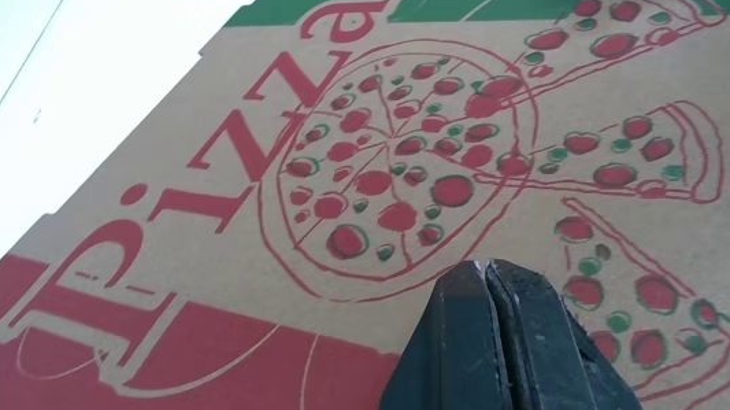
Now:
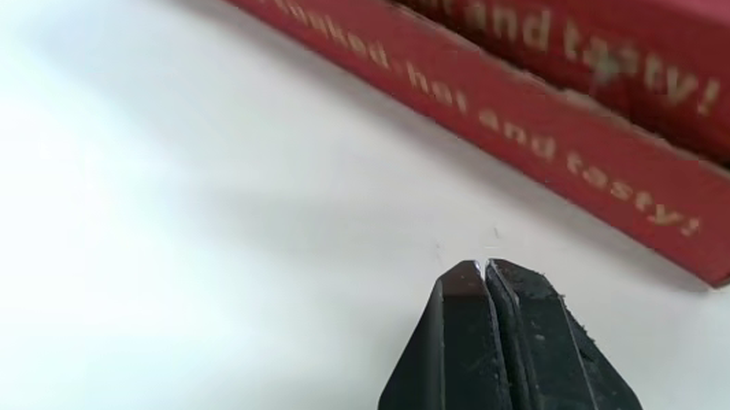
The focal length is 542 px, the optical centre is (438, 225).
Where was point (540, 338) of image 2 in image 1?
on the gripper
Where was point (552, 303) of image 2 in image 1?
on the gripper
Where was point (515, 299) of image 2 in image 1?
on the gripper
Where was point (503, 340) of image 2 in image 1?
on the gripper
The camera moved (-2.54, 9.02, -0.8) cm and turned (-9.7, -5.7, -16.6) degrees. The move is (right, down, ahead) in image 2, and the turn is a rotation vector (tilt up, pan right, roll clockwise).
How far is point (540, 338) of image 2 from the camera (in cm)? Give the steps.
Match in image 1: it moves with the camera, so can't triangulate
Depth by eye ≈ 6.8 cm
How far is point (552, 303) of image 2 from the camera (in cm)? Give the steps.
Match in image 1: it moves with the camera, so can't triangulate
Depth by eye ≈ 7.5 cm
